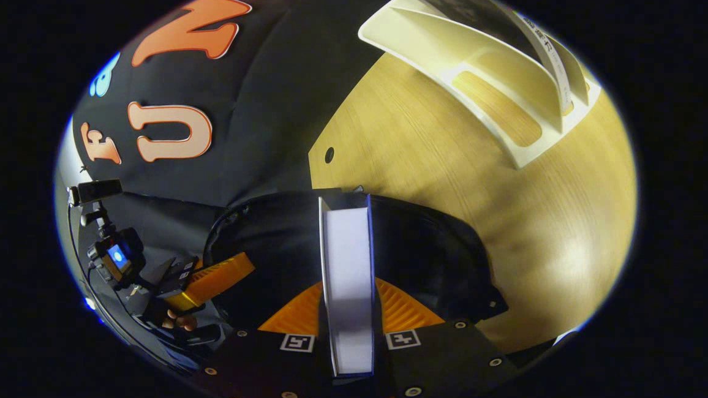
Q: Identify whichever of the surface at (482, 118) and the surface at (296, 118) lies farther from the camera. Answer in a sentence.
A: Comparing the surface at (296, 118) and the surface at (482, 118), the more distant object is the surface at (296, 118).
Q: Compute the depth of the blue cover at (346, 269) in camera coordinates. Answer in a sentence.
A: The camera is separated from the blue cover at (346, 269) by 0.12 metres.
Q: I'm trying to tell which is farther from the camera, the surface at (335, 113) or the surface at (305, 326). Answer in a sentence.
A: Ranking the surface at (335, 113) and the surface at (305, 326) by depth, the farther comes out as the surface at (335, 113).
